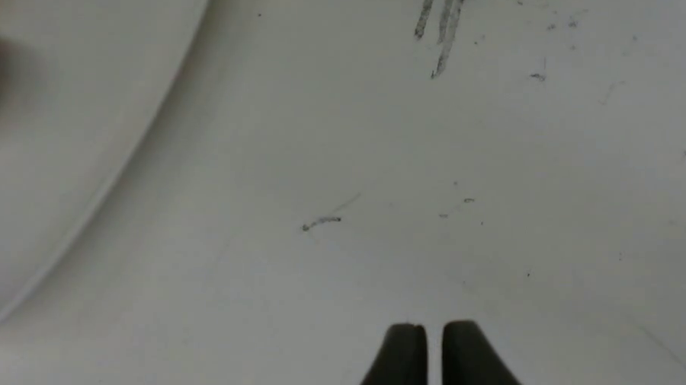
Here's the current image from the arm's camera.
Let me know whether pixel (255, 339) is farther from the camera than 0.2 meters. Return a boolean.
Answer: True
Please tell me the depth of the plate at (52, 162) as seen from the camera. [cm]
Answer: 29.2 centimeters
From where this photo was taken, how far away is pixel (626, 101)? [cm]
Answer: 30.1 centimeters
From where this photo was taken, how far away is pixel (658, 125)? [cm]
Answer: 29.6 centimeters
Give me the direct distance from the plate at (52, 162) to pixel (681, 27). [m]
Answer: 0.284 meters
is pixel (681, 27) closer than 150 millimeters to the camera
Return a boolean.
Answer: False
